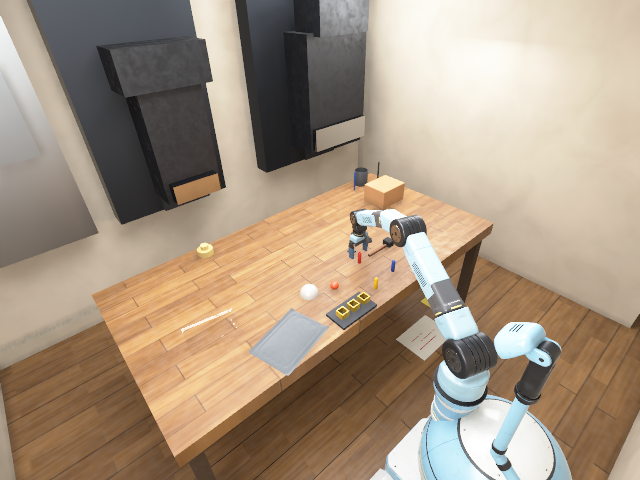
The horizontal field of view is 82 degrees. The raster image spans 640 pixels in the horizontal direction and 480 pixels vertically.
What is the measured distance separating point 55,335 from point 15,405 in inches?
19.21

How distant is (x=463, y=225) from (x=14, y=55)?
2.556 m

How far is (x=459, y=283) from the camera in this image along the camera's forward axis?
102.65 inches

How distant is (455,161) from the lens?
3.100 meters

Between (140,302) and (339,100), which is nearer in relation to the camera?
(140,302)

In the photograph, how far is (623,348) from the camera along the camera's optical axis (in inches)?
96.08

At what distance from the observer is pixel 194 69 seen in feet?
6.715

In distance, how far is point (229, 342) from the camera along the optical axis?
5.234 feet

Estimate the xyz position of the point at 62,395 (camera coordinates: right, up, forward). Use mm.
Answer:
(-1602, -968, 2273)

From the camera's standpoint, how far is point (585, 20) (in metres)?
2.105

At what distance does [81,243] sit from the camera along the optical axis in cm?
247.6

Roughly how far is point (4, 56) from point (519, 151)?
310.6 centimetres

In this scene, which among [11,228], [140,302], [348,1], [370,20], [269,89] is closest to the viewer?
[140,302]

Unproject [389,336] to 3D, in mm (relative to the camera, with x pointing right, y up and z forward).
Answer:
(491, -681, 2578)

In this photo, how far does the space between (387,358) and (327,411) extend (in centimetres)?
54.3

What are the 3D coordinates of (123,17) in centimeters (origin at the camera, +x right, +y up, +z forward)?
(-105.6, 119.6, 196.4)

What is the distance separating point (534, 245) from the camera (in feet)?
9.404

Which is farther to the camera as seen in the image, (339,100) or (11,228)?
(339,100)

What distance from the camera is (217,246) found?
2.189 meters

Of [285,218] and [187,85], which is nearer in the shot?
[187,85]

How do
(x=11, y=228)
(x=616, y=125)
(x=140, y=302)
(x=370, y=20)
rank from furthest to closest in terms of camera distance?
(x=370, y=20) > (x=616, y=125) > (x=11, y=228) > (x=140, y=302)

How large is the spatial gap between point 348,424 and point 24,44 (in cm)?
266.6

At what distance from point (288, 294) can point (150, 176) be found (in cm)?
132.1
